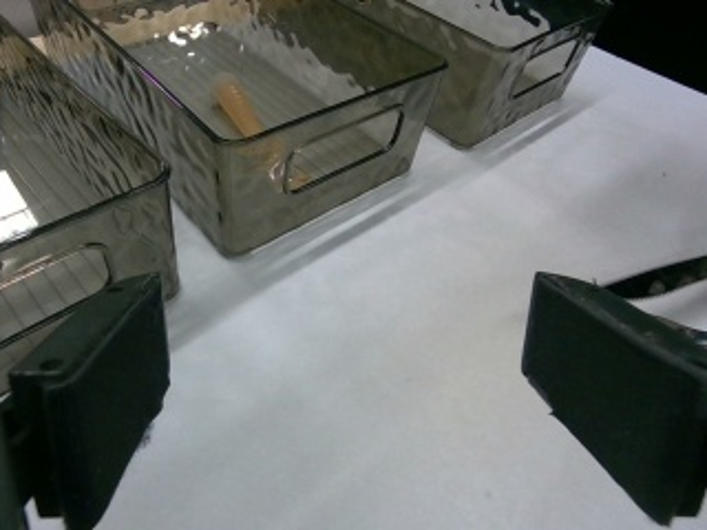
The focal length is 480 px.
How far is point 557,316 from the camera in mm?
89

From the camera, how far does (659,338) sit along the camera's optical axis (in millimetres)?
73

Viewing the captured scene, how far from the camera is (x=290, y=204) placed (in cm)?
25.5

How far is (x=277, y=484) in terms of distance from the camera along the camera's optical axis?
0.185 m

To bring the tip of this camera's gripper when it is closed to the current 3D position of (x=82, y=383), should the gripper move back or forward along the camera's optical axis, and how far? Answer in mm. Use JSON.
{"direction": "back", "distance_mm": 53}

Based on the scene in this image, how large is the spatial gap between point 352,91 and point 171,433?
257 mm

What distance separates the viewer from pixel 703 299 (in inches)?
11.64

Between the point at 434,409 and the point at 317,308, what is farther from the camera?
the point at 317,308

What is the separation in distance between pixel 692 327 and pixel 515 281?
3.83 inches

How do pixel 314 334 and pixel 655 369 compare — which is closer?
pixel 655 369

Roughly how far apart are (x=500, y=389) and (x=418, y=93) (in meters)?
0.163

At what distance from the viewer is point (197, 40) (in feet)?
1.334

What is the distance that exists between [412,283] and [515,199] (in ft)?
0.371

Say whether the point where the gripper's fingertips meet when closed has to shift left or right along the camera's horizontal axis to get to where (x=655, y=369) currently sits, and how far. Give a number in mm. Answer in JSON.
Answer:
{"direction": "right", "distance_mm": 43}

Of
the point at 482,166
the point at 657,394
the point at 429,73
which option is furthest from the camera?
the point at 482,166

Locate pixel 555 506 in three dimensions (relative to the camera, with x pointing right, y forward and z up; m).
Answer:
(0.081, 0.200, -0.098)

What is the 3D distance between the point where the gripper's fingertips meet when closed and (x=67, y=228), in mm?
109

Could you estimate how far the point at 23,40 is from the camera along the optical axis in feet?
0.759

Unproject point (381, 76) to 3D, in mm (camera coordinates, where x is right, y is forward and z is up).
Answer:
(17, 317, 124)

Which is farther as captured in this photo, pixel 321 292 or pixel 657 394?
pixel 321 292

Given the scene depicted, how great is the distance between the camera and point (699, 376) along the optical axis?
0.211 ft

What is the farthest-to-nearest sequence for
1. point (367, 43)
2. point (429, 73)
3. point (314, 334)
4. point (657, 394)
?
point (367, 43) > point (429, 73) > point (314, 334) > point (657, 394)

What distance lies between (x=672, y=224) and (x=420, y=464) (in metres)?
0.256

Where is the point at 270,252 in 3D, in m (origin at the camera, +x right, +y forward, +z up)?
(-0.046, 0.263, 0.007)

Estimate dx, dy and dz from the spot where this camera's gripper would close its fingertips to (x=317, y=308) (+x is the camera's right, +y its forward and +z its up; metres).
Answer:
(-0.018, 0.130, -0.014)

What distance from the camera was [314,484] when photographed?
18.8 cm

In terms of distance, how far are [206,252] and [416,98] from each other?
145mm
